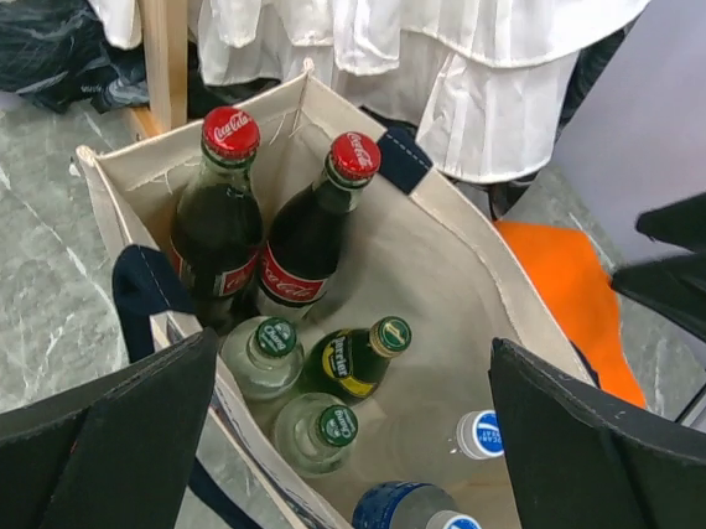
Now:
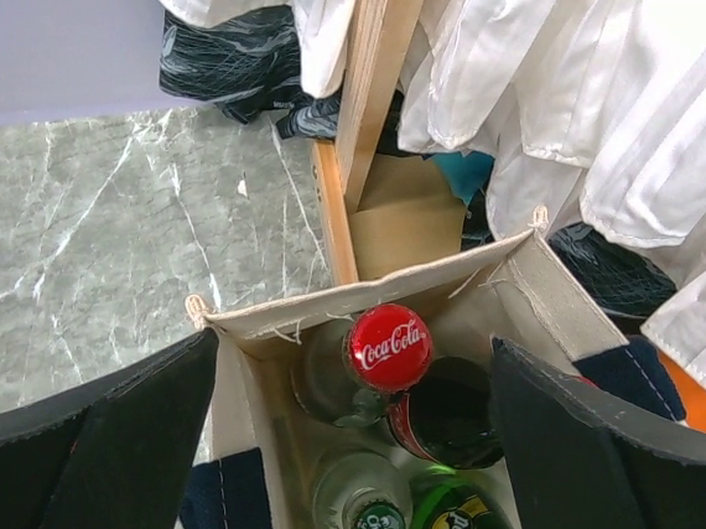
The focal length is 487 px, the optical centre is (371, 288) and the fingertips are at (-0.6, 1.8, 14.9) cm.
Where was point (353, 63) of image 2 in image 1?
[147, 18]
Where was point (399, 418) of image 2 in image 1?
[267, 267]
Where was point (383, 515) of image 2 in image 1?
[275, 324]
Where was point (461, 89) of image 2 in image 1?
out of view
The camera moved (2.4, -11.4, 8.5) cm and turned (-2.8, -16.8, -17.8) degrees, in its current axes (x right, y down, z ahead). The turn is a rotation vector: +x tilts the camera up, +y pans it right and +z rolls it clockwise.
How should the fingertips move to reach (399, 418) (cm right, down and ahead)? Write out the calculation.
In image 1: (267, 267)
Lens distortion: small
Corrected for the turn = (267, 267) rotated by (2.8, 16.8, 17.8) degrees = (424, 235)
Shift in y = 235 - 418 = -183 px
Pixels from centre = 235 - 288 = -53 px
Depth = (focal length * move down - pixels from centre * move ahead) / shift = (487 * (-11.4) - (-53) * 8.5) / (-183) = (-5551.8 - (-450.5)) / (-183) = -5101.3 / (-183) = 27.9 cm
Right of the camera = (x - centre x) * depth / focal length = (399 - 371) * 27.9 / 487 = 1.6 cm
Down from the camera = (y - centre y) * depth / focal length = (418 - 288) * 27.9 / 487 = 7.4 cm
Offset = (right, down, depth) - fingertips = (1.6, 7.4, 27.9) - (-0.6, 1.8, 14.9) = (2.2, 5.6, 13.0) cm
Would the fingertips close on that exact spot? no
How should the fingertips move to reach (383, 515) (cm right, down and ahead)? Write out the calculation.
In image 1: (275, 324)
Lens distortion: small
Corrected for the turn = (275, 324) rotated by (2.8, 16.8, 17.8) degrees = (414, 291)
Shift in y = 291 - 515 = -224 px
Pixels from centre = 291 - 288 = 3 px
Depth = (focal length * move down - pixels from centre * move ahead) / shift = (487 * (-11.4) - 3 * 8.5) / (-224) = (-5551.8 - 25.5) / (-224) = -5577.3 / (-224) = 24.9 cm
Right of the camera ~ 0.6 cm
Down from the camera ~ 11.8 cm
Offset = (right, down, depth) - fingertips = (0.6, 11.8, 24.9) - (-0.6, 1.8, 14.9) = (1.2, 10.0, 10.0) cm
Would the fingertips close on that exact spot? no
